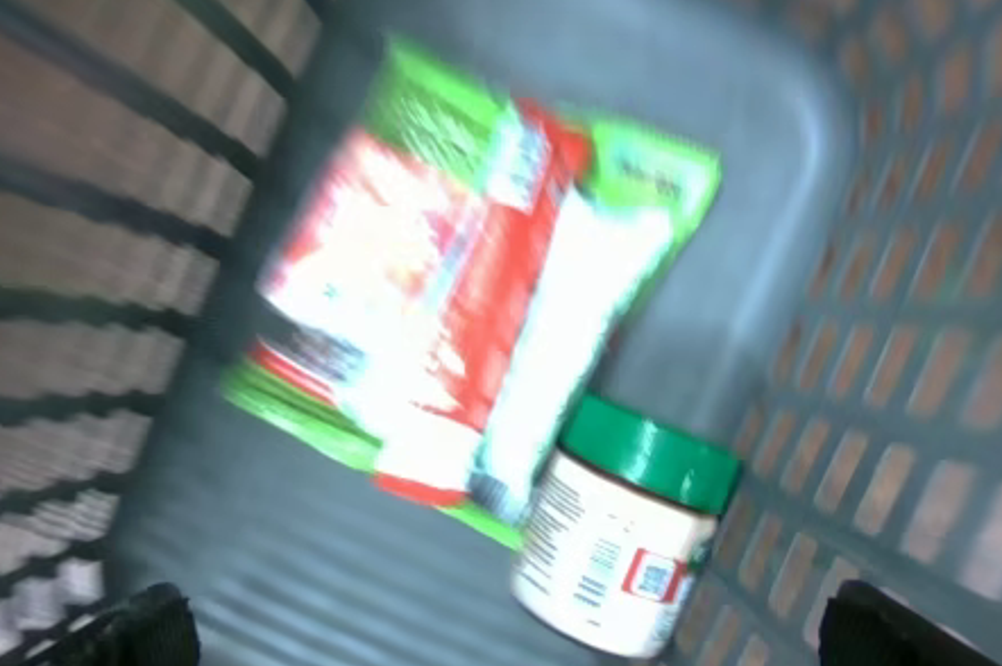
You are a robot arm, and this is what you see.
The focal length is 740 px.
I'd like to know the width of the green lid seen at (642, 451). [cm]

2.2 centimetres.

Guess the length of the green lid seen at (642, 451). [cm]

6.4 centimetres.

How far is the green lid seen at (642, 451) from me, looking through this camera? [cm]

25.4 centimetres.

